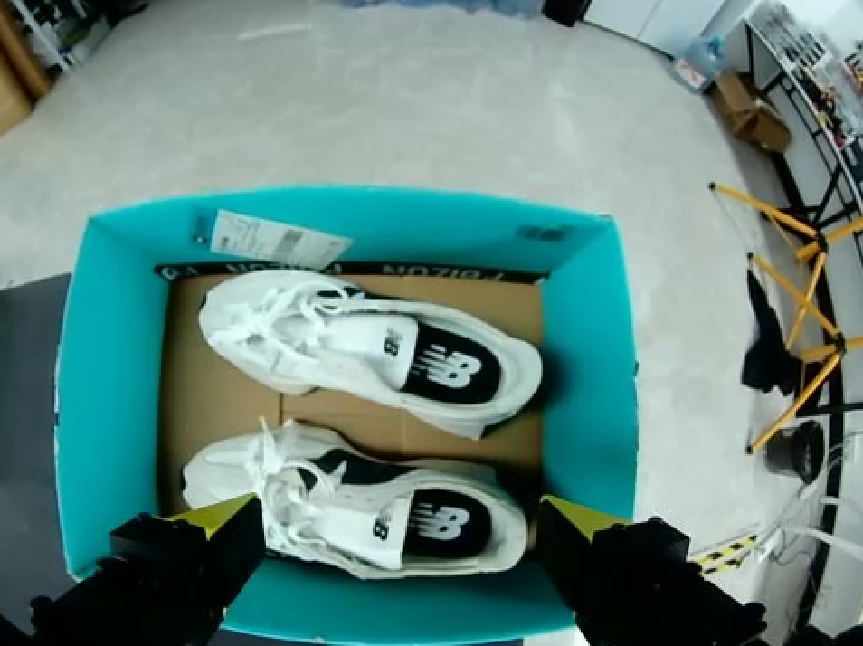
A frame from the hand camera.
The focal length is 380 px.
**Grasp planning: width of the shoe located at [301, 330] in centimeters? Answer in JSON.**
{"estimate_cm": 7.1}

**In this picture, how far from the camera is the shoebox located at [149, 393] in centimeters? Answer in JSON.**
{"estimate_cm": 32.3}

